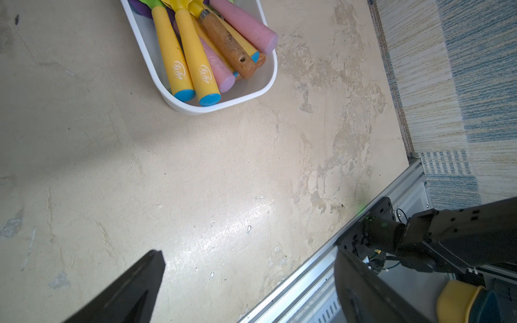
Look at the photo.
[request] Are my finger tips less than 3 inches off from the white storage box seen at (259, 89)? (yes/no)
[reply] no
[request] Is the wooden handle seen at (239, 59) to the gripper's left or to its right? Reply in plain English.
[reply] The answer is left.
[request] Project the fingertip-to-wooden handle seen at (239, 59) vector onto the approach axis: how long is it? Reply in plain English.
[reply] The wooden handle seen at (239, 59): 6.9 inches.
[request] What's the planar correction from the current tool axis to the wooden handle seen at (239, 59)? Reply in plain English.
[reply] The alignment correction needed for the wooden handle seen at (239, 59) in the gripper's own frame is 0.5 inches to the left and 3.4 inches up.
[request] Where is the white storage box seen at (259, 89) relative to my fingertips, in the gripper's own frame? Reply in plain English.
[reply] You'd move 0.5 inches to the right, 2.1 inches up and 7.7 inches forward.
